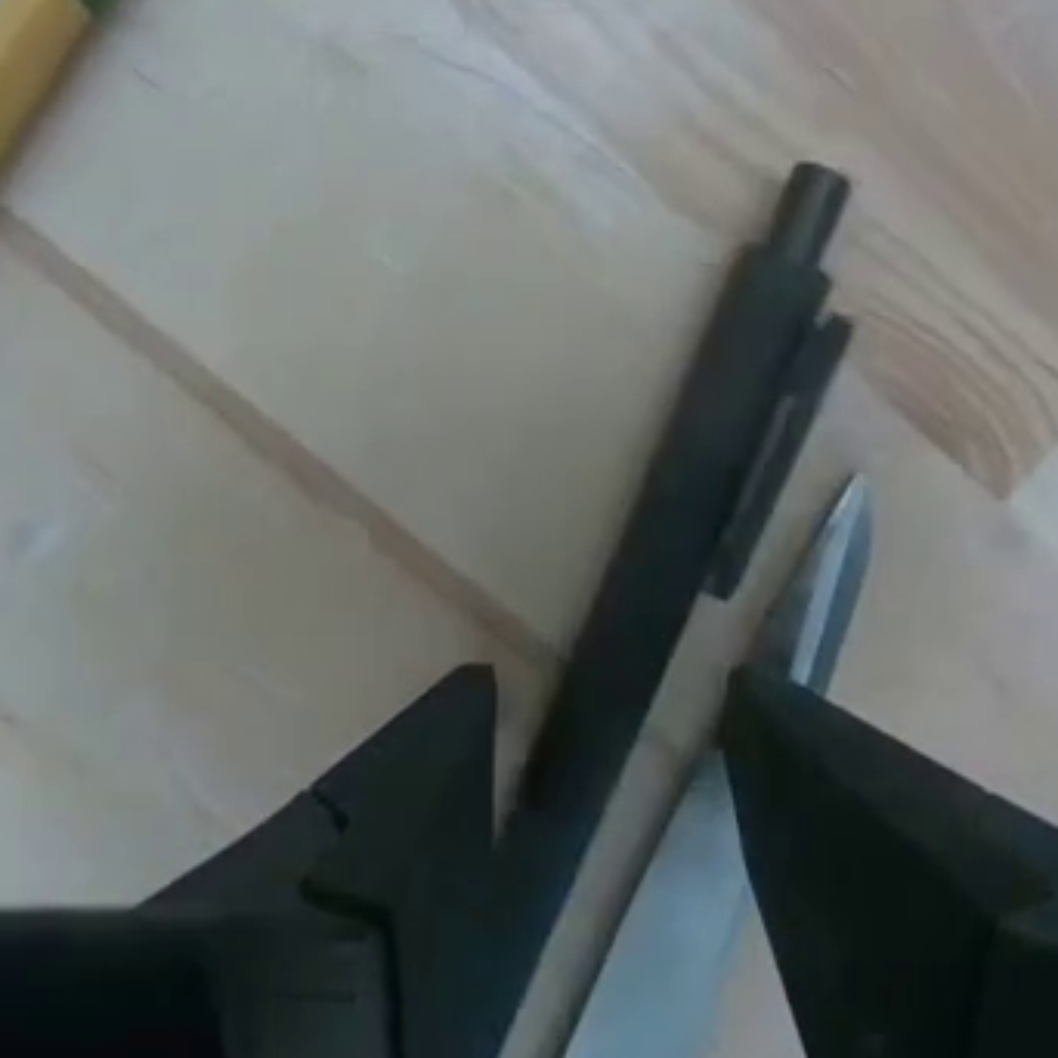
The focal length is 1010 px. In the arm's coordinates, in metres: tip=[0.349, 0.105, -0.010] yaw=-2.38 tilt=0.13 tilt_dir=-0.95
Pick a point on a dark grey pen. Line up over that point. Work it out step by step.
Dark grey pen: pixel (688, 527)
Going straight down, the gripper lands at: (609, 691)
Error right in the image: about 0.008 m
Error up in the image: about 0.019 m
Image right, in the arm's axes = (cos(yaw), sin(yaw)) = (cos(-2.38), sin(-2.38)) = (-0.724, -0.690)
Image up, in the arm's axes = (-sin(yaw), cos(yaw)) = (0.690, -0.724)
Move = error right * image right + error up * image up = 0.008 * (-0.724, -0.690) + 0.019 * (0.690, -0.724) = (0.007, -0.019) m
Goal = tip + move = (0.349, 0.105) + (0.007, -0.019) = (0.356, 0.086) m
Length of the move = sqrt(0.007^2 + (-0.019)^2) = 0.02025 m
Lined up already (within 0.02 m)? 0.02025 >= 0.02, so no
